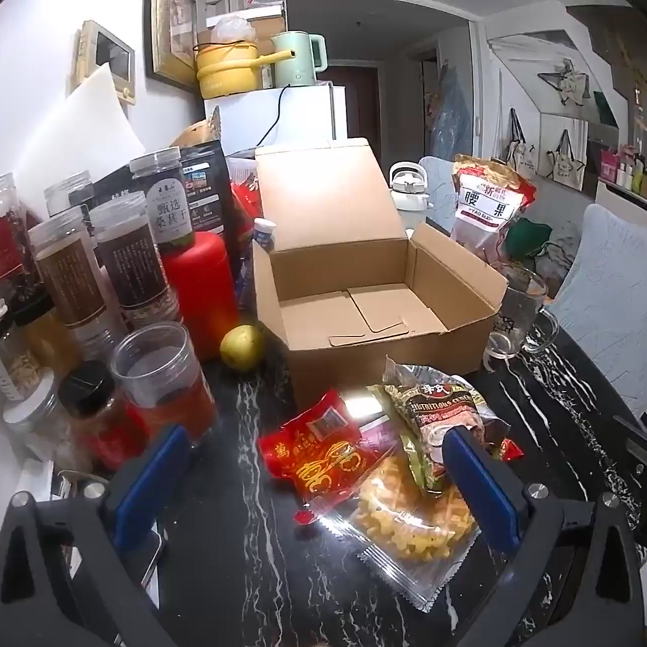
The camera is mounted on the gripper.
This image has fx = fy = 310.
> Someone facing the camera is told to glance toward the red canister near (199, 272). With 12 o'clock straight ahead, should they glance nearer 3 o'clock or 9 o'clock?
3 o'clock
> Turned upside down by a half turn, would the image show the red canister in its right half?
yes
